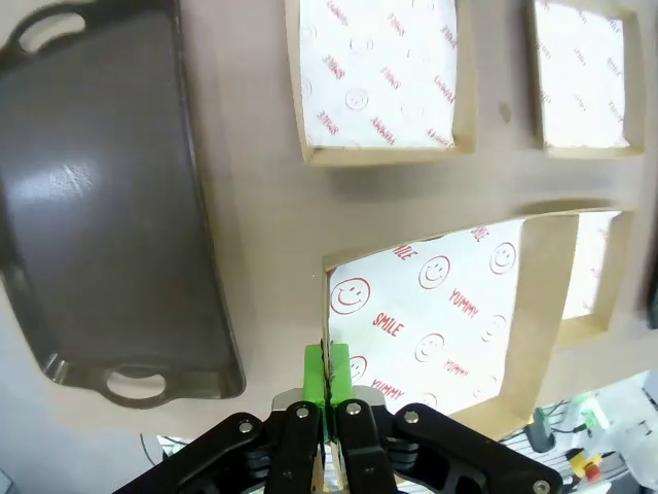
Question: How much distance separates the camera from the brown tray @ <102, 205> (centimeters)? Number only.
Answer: 30.0

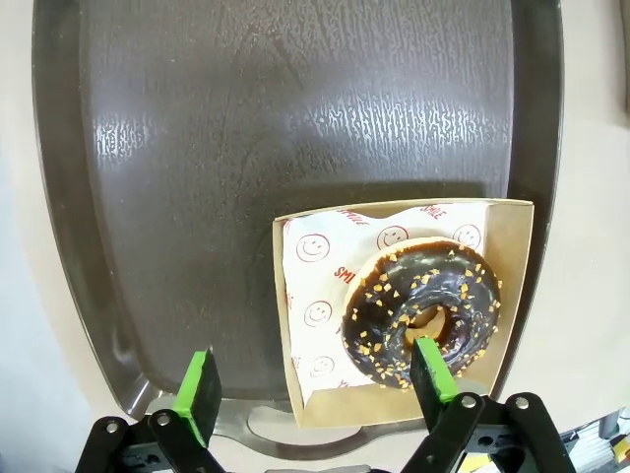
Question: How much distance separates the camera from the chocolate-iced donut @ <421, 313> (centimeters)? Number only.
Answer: 18.2

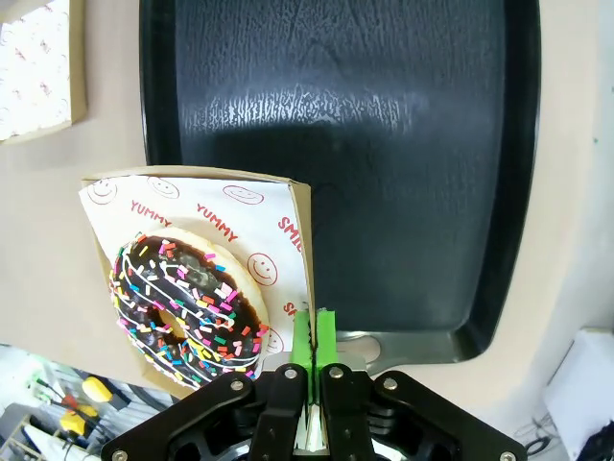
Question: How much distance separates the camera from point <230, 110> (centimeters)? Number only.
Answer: 24.4

